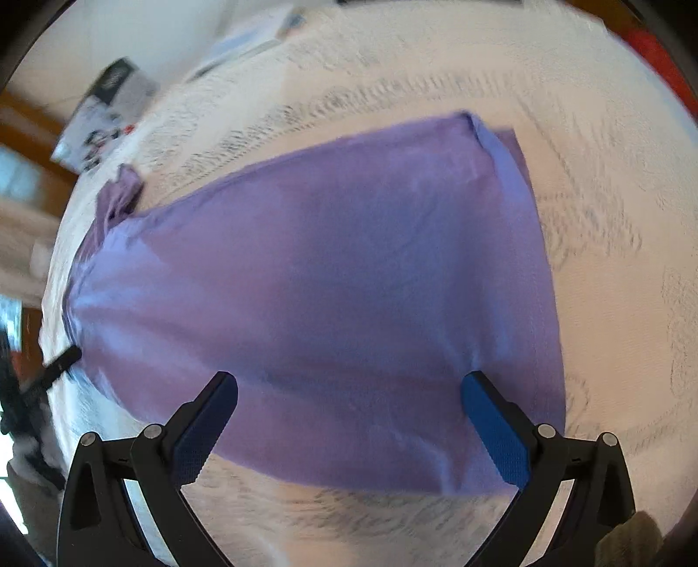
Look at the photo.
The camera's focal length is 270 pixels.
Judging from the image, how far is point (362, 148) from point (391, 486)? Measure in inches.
7.2 inches
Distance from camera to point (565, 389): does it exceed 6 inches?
no
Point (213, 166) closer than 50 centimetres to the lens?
yes
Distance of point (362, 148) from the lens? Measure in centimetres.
14.2 centimetres
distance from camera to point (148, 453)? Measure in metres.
0.048 metres
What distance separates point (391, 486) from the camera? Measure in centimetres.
10.9 centimetres
